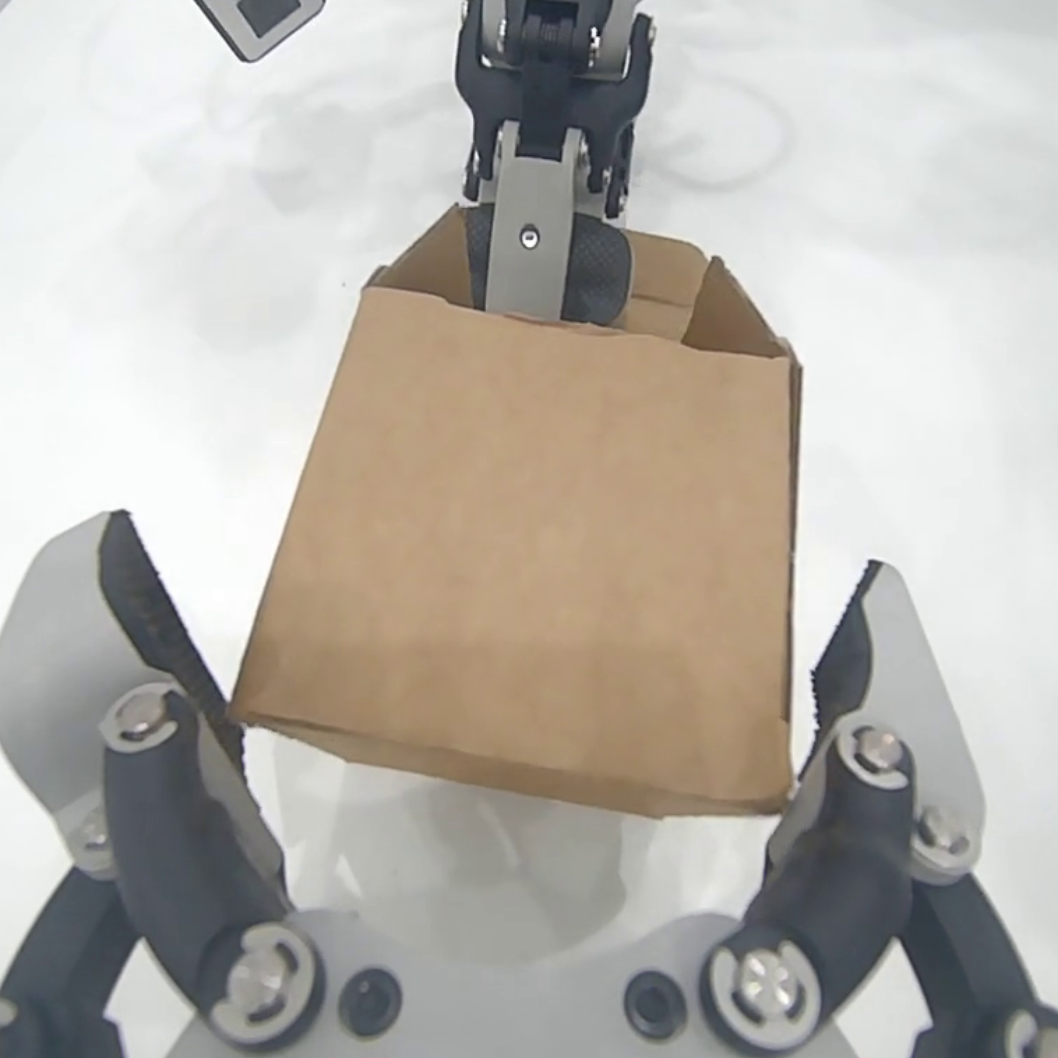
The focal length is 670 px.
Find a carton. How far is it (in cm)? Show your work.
Position in the image: (533, 539)
Endpoints: (308, 458), (794, 552)
Size in the image = sqrt((794 - 308)**2 + (552 - 458)**2) = 495 px
Physical size ~ 8.5 cm
Distance = focal length * physical size / size in the image = 670 * 8.5 / 495 = 11.5 cm
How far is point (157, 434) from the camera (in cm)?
20.1
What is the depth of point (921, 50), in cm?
29.3
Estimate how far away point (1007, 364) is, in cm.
22.5
